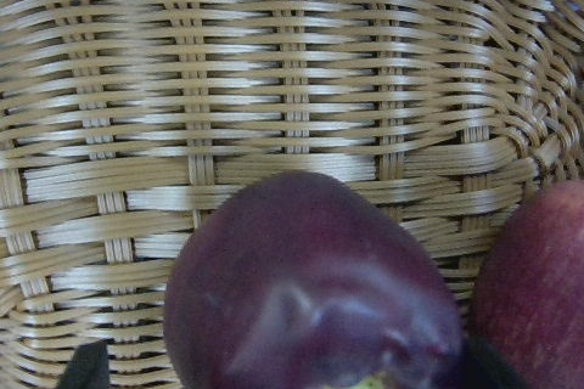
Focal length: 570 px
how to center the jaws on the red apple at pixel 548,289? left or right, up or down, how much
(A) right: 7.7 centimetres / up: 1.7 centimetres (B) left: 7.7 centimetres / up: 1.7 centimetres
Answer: (A) right: 7.7 centimetres / up: 1.7 centimetres
